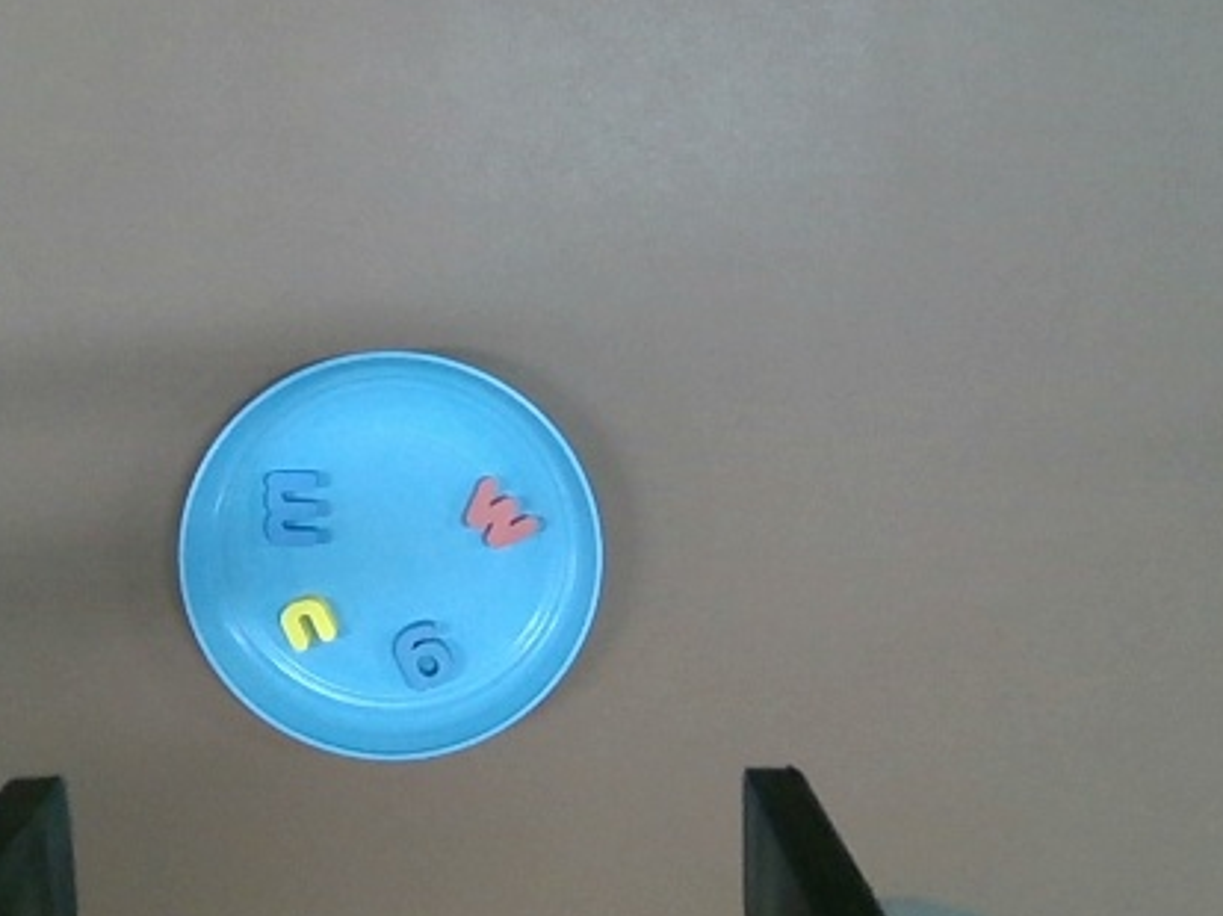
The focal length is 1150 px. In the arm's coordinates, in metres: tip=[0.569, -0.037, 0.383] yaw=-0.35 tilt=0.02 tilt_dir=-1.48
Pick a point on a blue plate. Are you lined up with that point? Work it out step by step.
Blue plate: pixel (394, 421)
Spot straight below the gripper: (448, 392)
Offset right in the picture ~ -0.026 m
Offset up in the picture ~ -0.014 m
Picture right, in the arm's axes = (cos(yaw), sin(yaw)) = (cos(-0.35), sin(-0.35)) = (0.939, -0.343)
Picture up, in the arm's axes = (-sin(yaw), cos(yaw)) = (0.343, 0.939)
Move = offset right * picture right + offset up * picture up = -0.026 * (0.939, -0.343) + (-0.014) * (0.343, 0.939) = (-0.029, -0.004) m
Target = tip + move = (0.569, -0.037) + (-0.029, -0.004) = (0.540, -0.041) m
Distance to move = sqrt((-0.029)**2 + (-0.004)**2) = 0.029 m
Lined up (within 0.02 m)? 0.029 >= 0.02, so no
